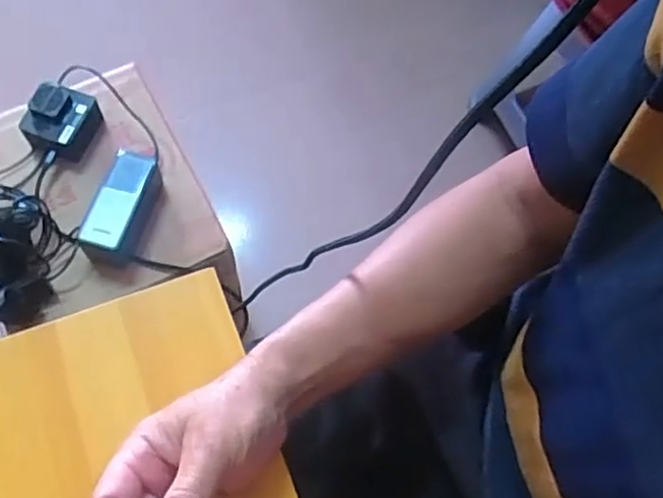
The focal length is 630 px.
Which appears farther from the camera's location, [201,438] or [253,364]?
[253,364]

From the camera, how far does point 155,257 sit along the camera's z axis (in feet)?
2.41

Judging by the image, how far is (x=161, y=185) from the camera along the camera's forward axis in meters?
0.78

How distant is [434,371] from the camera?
505mm

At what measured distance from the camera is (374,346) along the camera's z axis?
423mm

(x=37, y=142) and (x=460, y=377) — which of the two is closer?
(x=460, y=377)

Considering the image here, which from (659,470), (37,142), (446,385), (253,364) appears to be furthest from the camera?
(37,142)

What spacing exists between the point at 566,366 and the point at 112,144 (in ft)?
1.98

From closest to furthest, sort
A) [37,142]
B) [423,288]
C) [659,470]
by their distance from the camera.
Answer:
[659,470] → [423,288] → [37,142]

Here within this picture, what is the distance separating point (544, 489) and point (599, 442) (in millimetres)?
60

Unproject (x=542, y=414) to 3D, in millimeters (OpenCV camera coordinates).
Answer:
(135, 106, 414)

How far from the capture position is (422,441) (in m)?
0.53

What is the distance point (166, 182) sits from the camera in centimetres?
79.2

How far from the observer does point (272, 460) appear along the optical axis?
1.320 feet

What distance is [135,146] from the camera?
79.3 centimetres

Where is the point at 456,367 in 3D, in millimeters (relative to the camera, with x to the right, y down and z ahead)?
(98, 93, 505)

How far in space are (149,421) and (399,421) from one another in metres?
0.24

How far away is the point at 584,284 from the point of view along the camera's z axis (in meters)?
0.38

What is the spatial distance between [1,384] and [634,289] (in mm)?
393

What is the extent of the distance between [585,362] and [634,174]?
12.4 centimetres

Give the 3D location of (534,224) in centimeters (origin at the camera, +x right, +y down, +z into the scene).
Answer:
(13.3, -1.6, 42.4)

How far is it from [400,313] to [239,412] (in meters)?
0.13

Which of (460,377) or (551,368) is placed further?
(460,377)
